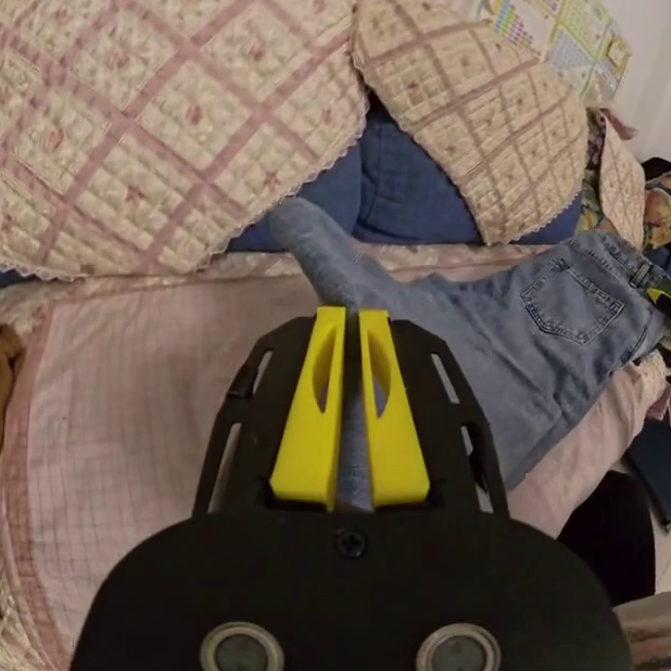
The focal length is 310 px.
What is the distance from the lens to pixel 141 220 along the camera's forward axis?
17.29 inches

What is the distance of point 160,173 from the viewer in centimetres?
41.2

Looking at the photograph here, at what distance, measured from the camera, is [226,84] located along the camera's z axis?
39.1 centimetres

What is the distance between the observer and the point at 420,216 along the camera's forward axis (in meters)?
0.71

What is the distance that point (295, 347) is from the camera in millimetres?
100

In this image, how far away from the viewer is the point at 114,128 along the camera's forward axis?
34.4 centimetres

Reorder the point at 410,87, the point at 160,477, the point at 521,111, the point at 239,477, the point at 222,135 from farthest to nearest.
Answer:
1. the point at 521,111
2. the point at 410,87
3. the point at 222,135
4. the point at 160,477
5. the point at 239,477

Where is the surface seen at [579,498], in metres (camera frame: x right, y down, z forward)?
(0.438, 0.313, 0.405)

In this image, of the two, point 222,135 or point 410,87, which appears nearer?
point 222,135

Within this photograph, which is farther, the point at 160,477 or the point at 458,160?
the point at 458,160

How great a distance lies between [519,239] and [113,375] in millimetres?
1111

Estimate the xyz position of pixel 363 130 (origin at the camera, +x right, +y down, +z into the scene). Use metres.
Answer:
(0.057, -0.456, 0.587)

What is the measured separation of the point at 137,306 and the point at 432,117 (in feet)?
2.44

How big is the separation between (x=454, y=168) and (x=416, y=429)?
0.76m

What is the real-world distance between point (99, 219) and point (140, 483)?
41.2cm

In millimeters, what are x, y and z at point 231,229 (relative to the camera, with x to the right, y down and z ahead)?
(-191, -190, 519)

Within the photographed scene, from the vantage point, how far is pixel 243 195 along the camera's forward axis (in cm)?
49.3

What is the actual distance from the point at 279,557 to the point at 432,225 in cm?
80.6

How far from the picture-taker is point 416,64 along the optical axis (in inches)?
19.87

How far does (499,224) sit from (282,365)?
2.999 ft

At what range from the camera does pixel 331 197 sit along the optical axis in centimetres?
60.1

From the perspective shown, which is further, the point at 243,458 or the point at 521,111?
the point at 521,111

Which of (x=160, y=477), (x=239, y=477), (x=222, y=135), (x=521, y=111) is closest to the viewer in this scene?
(x=239, y=477)
